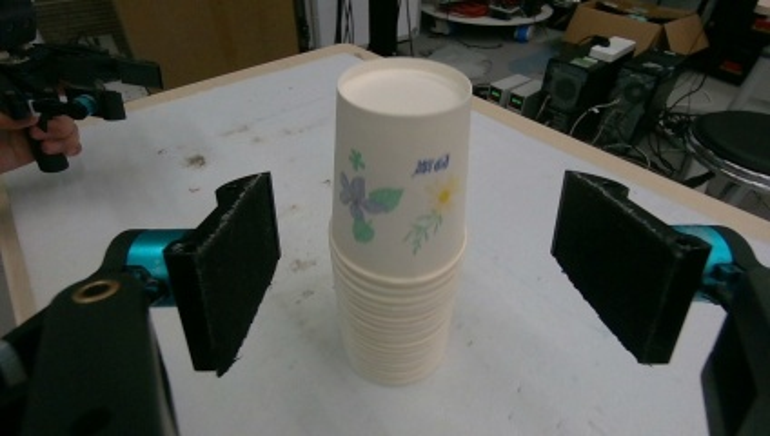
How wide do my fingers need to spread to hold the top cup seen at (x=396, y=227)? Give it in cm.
5.4

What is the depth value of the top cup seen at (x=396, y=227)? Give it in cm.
16.4

